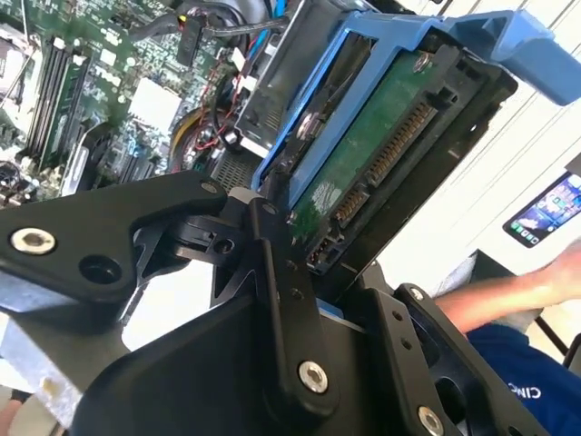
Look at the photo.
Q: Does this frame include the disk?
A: Yes
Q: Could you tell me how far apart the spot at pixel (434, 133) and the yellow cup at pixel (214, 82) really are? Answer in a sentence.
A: I can't tell, because I don't see any yellow cup.
